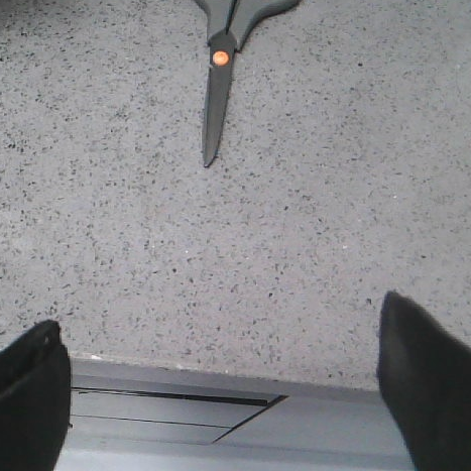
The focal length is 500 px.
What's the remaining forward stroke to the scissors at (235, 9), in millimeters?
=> The scissors at (235, 9): 280 mm.
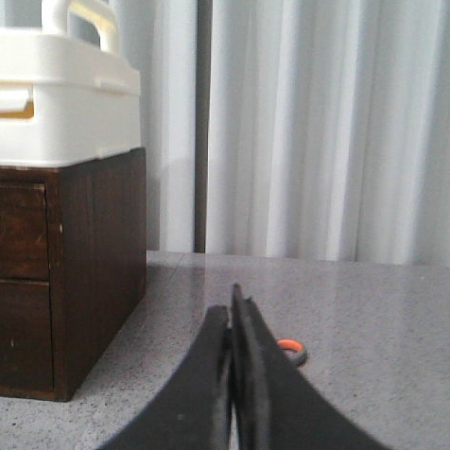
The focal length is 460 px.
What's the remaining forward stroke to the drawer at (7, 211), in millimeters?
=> The drawer at (7, 211): 261 mm.
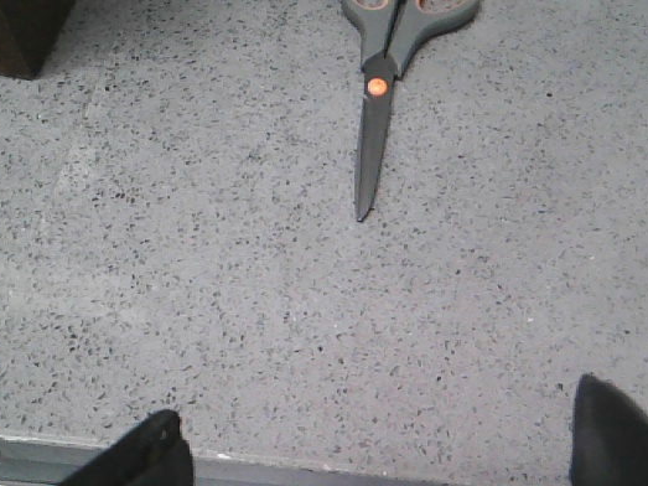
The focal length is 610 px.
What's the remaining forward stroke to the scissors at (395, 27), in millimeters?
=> The scissors at (395, 27): 278 mm.
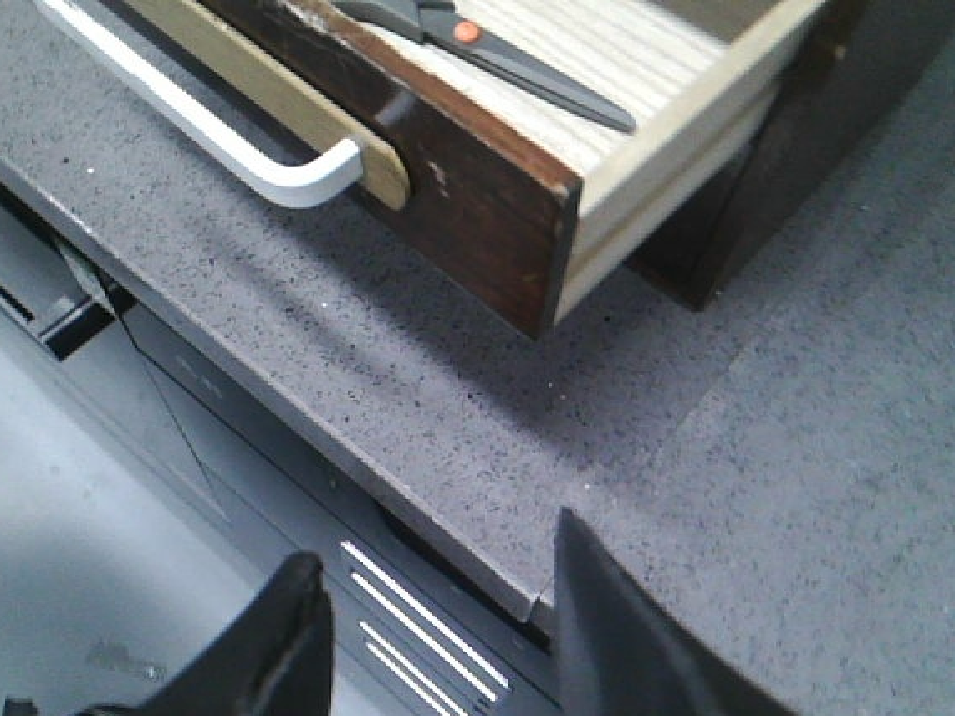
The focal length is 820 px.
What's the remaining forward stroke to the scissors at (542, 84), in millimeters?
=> The scissors at (542, 84): 248 mm.
